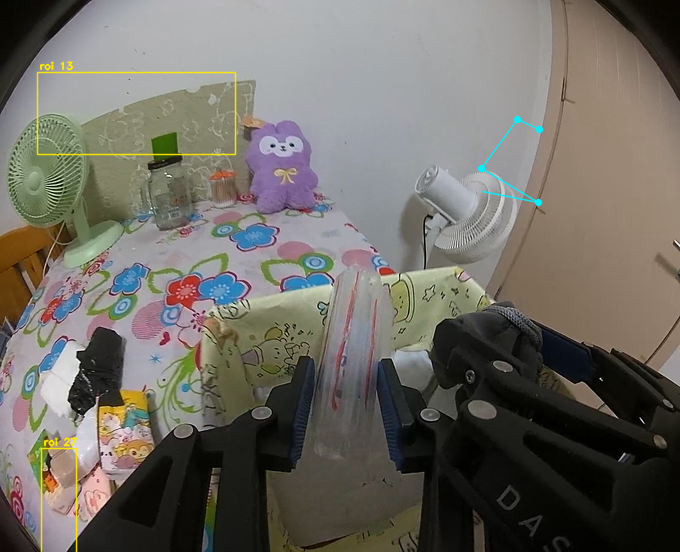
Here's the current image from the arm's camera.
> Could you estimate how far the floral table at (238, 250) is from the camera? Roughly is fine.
Approximately 369 millimetres.
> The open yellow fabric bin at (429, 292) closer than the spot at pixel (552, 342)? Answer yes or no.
No.
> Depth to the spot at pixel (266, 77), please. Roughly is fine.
Approximately 402 millimetres.
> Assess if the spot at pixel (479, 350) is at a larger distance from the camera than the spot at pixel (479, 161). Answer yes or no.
No.
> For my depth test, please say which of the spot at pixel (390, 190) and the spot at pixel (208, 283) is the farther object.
The spot at pixel (390, 190).
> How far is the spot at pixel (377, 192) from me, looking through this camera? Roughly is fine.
Approximately 701 millimetres.
